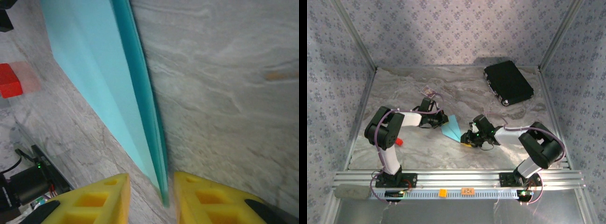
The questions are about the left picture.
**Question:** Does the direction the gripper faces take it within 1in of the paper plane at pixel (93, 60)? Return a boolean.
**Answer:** False

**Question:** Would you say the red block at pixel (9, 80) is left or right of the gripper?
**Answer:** Left

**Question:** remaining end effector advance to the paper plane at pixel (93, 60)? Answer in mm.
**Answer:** 45mm

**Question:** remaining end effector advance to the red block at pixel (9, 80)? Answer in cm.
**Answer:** 23.2cm

